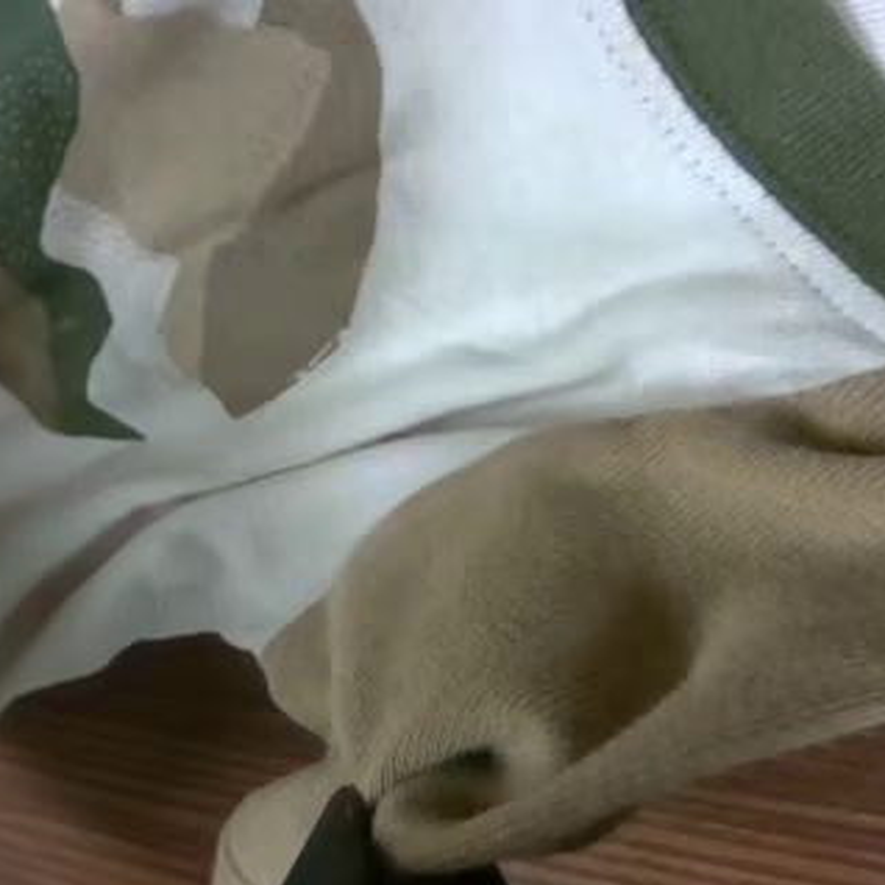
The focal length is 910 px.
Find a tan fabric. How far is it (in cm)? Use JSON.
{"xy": [683, 594], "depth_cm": 11.0}
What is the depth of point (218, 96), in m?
0.123
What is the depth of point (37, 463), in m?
0.170
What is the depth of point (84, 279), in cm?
14.8
